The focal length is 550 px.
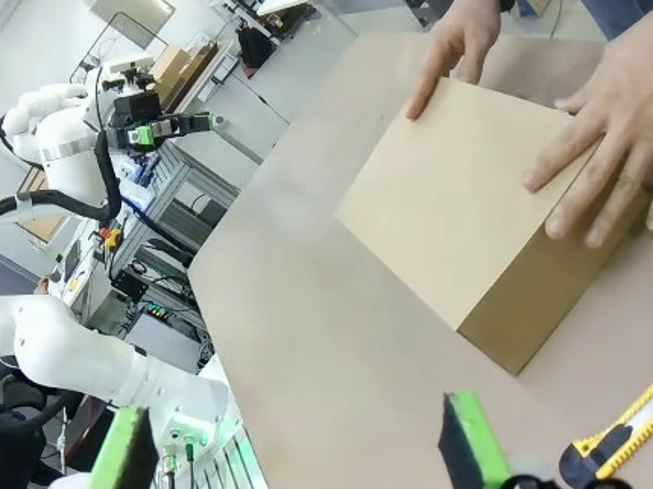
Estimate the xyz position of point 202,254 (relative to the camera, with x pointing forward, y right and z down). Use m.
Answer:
(1.038, -0.238, 0.019)

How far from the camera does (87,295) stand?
2313mm

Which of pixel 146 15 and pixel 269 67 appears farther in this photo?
pixel 146 15

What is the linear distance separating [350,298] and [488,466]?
0.523 metres

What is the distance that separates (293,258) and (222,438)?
1.186 feet

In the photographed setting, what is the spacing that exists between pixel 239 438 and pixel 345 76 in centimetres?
66.7

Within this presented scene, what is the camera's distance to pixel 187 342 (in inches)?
103.02

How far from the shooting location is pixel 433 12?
2.543 meters

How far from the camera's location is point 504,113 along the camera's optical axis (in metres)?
0.452

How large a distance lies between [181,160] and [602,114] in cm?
208.5

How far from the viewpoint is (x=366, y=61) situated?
94.2 cm

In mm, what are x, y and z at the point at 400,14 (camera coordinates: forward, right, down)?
(3102, 465, -1383)

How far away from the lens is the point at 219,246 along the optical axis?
3.281ft

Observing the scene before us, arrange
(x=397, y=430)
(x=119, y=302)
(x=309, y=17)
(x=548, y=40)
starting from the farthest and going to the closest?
(x=309, y=17), (x=119, y=302), (x=548, y=40), (x=397, y=430)

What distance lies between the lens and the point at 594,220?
0.373 meters

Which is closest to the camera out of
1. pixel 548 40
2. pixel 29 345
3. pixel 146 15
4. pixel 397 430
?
pixel 397 430

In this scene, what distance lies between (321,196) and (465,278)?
44.0cm

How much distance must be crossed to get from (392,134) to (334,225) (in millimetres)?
194

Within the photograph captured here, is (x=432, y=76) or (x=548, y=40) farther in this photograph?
(x=548, y=40)

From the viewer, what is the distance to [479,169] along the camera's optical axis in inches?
17.57

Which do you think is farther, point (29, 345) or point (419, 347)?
point (29, 345)

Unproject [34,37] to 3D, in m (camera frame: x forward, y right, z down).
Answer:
(4.914, -3.027, -2.219)

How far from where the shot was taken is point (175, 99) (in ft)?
6.926
